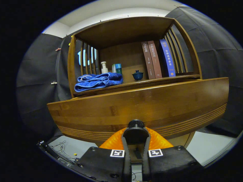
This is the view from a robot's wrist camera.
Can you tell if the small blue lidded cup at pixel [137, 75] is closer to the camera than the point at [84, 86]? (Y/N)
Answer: N
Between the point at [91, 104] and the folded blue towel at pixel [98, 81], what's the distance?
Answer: 0.153 meters
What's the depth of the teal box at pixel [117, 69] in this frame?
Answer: 0.496 meters
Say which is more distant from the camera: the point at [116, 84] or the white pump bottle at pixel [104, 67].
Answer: The white pump bottle at pixel [104, 67]
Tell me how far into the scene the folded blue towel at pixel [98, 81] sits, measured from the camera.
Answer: 0.297 meters
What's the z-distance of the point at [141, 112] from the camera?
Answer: 0.142 meters
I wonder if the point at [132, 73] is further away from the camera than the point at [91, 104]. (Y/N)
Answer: Y
